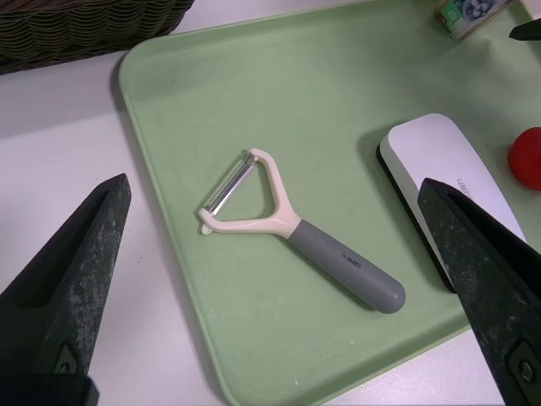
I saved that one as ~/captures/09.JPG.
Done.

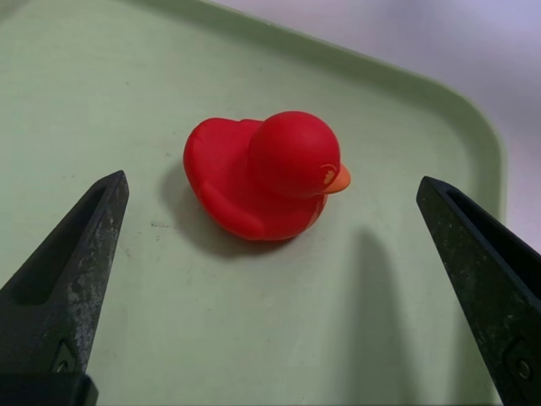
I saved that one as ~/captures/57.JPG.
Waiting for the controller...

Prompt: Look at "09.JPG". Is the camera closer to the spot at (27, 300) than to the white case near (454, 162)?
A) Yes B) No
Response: A

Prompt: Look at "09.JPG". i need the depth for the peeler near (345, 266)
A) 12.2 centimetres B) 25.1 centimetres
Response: B

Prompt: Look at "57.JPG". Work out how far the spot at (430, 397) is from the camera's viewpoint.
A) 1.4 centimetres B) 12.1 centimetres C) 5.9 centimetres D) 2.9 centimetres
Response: B

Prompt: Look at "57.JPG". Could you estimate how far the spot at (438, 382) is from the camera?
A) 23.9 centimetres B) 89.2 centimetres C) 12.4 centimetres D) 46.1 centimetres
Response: C

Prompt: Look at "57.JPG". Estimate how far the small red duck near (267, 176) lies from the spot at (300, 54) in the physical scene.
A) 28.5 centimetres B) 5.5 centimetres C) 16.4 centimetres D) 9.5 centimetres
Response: D

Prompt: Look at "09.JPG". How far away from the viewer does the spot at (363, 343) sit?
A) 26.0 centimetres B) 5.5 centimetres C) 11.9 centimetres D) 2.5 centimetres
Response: A

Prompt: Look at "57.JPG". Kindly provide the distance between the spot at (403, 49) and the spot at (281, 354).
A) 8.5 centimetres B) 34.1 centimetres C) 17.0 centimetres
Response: C

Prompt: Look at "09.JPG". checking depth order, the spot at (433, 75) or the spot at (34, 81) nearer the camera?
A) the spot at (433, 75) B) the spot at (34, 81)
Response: B

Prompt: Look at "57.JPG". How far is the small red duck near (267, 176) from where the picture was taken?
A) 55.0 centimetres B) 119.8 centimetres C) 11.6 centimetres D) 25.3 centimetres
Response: C

